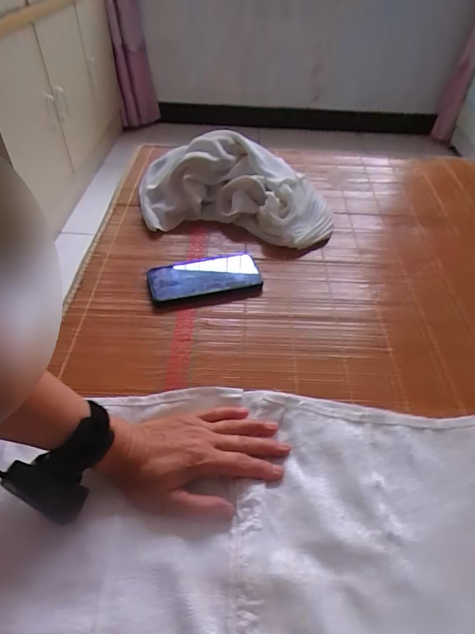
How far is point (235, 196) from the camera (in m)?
0.666
